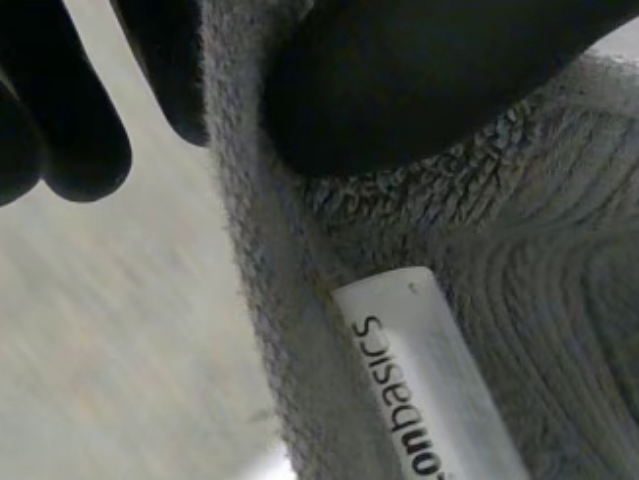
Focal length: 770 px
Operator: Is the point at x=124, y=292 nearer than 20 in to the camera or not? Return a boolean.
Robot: false
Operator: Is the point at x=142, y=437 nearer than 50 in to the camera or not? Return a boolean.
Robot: true
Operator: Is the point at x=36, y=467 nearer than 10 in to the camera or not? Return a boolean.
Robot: false
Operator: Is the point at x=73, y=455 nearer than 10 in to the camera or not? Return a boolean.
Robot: false
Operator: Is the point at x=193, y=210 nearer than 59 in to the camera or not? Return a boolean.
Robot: true
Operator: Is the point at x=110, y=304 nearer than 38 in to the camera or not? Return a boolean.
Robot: true
